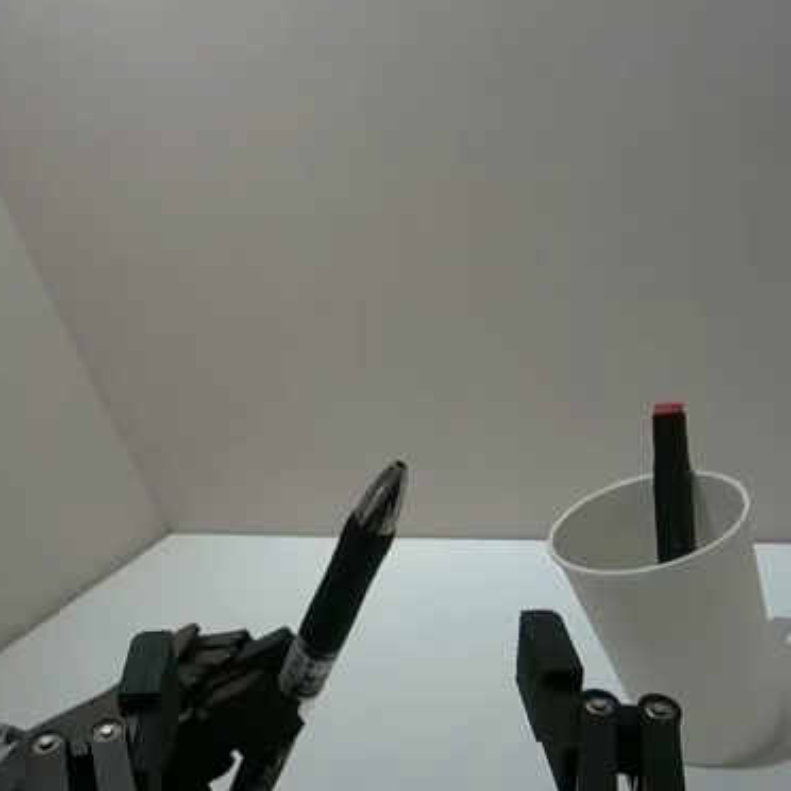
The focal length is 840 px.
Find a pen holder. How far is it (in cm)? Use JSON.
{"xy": [679, 626], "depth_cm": 34.1}
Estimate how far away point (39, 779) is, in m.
0.136
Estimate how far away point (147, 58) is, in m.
0.658
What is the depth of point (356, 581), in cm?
18.9
